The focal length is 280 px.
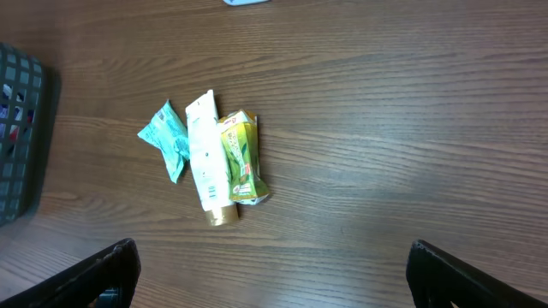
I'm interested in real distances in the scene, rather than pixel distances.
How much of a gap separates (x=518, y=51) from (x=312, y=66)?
25.9 centimetres

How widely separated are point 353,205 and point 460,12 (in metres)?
0.30

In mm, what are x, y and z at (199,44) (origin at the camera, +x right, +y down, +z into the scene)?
(-131, -195, 500)

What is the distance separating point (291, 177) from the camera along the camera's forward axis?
1.389 ft

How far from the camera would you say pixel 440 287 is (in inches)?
3.04

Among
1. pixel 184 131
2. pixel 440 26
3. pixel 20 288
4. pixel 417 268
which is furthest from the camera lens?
pixel 20 288

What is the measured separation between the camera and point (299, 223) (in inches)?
16.29

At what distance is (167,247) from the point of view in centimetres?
48.4

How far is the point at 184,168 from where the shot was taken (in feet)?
1.59

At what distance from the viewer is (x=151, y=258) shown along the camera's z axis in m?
0.49

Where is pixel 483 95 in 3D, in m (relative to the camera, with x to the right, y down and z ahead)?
(0.271, -0.073, 0.352)

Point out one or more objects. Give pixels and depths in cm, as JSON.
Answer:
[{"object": "teal packet", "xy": [169, 137], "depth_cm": 46.9}, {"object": "gold cap", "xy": [223, 215], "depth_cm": 40.8}, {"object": "green carton", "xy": [240, 158], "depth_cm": 40.3}]

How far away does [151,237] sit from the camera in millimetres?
496

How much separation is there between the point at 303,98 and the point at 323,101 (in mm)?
31

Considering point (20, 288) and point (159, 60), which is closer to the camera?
point (159, 60)

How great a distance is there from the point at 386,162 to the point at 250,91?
0.24 m

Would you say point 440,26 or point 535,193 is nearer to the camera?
point 535,193

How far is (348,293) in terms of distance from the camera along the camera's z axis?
0.38 m
